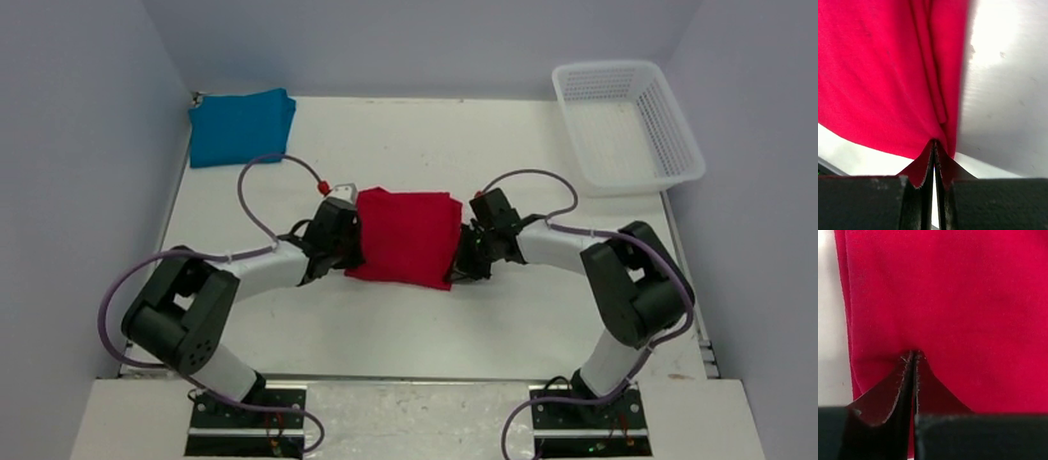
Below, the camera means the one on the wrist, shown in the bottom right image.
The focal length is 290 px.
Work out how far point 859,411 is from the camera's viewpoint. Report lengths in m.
0.08 m
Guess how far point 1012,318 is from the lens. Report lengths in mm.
157 mm
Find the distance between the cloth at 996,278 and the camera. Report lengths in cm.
15 cm
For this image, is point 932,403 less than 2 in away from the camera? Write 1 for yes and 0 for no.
0
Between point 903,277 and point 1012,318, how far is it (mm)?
63 mm
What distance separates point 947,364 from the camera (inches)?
6 in
